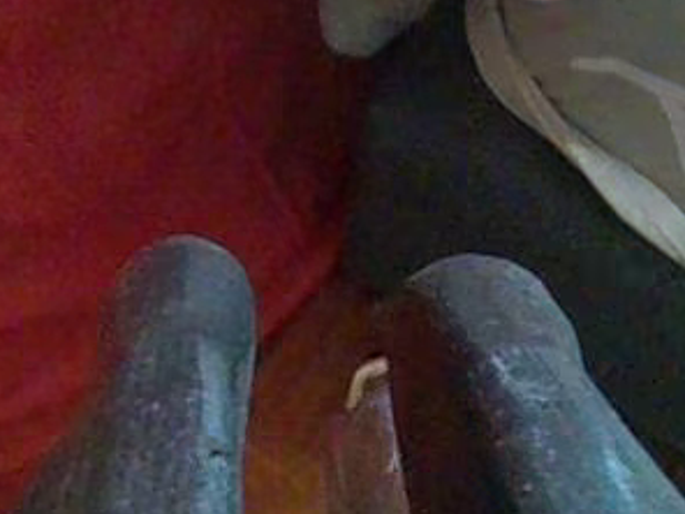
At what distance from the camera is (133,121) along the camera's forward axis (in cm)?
39.6

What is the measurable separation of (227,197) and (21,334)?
14.1 cm

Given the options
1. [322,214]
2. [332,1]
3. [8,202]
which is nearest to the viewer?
[8,202]

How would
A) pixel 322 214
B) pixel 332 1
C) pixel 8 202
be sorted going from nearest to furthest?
1. pixel 8 202
2. pixel 332 1
3. pixel 322 214

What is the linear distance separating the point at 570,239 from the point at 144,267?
14.47 inches

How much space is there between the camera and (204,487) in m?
0.062

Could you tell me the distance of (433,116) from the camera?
442mm

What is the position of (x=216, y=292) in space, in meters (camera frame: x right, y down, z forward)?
(-0.013, 0.004, 0.090)

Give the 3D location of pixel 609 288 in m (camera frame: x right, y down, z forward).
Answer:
(0.123, 0.015, 0.451)

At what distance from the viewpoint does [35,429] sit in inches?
18.59

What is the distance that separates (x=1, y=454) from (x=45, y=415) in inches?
1.18

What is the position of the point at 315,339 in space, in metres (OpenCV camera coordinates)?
(-0.021, 0.058, 0.652)

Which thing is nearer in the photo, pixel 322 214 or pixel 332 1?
pixel 332 1

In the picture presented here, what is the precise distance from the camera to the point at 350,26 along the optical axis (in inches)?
21.04

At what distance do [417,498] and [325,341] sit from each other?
56.8 centimetres

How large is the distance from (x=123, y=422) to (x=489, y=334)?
3.1cm

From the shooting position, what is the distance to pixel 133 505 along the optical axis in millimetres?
59

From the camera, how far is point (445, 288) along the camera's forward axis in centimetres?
9.0

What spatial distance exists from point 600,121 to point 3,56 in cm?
23.0

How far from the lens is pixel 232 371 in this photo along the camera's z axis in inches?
3.12

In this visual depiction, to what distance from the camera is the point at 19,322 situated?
1.340 feet

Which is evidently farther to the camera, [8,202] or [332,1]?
[332,1]
